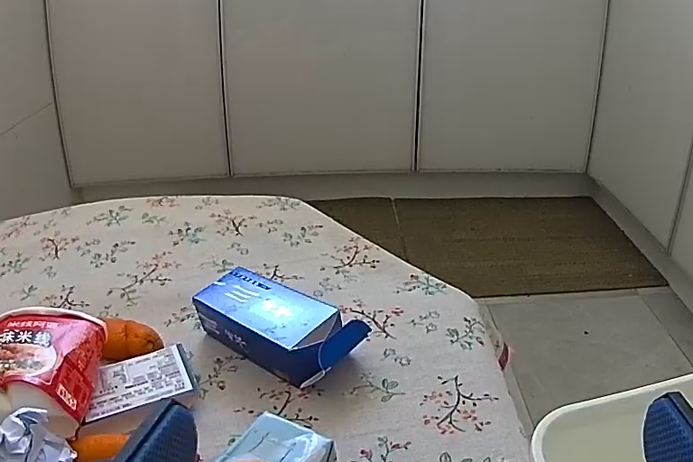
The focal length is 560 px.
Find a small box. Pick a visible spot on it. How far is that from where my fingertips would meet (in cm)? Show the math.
Where the fingertips would meet: at (425, 403), depth ≈ 12.9 cm
Small box: at (293, 335), depth ≈ 36.3 cm
Ahead = object depth − fingertip depth = 36.3 − 12.9 = 23.4 cm
Right of the fingertips ≈ -8.6 cm
Down from the fingertips ≈ 2.0 cm
Total distance = √(ahead² + right² + down²) = √(23.4² + (-8.6)² + 2.0²) = 25.0 cm
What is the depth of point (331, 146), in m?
1.151
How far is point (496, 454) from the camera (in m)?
0.327
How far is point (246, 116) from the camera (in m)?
1.088
